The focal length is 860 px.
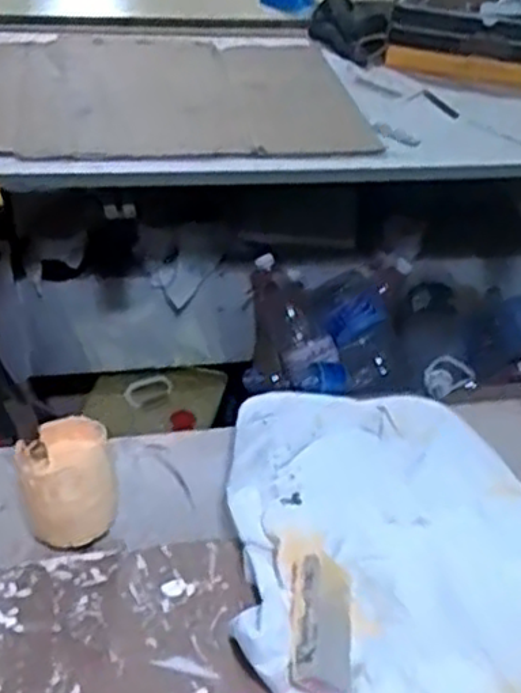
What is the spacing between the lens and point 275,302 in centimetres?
157.6

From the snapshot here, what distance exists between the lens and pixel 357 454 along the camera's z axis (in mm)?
607

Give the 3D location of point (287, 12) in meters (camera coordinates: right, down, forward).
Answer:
(0.051, -0.622, 1.649)

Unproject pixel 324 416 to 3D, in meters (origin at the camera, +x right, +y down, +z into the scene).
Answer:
(0.048, 0.053, 0.640)

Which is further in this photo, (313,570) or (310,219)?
(310,219)

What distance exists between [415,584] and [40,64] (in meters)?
1.177

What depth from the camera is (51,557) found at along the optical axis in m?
0.532

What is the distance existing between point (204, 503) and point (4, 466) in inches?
5.74

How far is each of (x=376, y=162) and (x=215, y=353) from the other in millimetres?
606

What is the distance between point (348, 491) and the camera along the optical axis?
56.5 centimetres

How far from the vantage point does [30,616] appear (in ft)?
1.632

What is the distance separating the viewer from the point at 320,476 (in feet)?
1.879

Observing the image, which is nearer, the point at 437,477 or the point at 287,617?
the point at 287,617

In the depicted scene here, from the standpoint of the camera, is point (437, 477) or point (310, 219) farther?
point (310, 219)

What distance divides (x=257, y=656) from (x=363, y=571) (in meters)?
0.101

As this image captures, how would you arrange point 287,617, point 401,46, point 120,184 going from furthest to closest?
point 401,46 → point 120,184 → point 287,617

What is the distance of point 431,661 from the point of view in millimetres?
476

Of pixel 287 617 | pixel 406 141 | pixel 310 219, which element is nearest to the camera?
pixel 287 617

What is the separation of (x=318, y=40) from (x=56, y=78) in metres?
0.447

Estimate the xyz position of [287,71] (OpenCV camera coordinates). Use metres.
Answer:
(0.039, -0.394, 1.264)

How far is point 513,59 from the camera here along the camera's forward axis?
1.377 meters

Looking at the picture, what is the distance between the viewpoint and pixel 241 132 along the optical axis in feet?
3.909

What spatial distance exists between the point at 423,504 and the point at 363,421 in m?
0.091
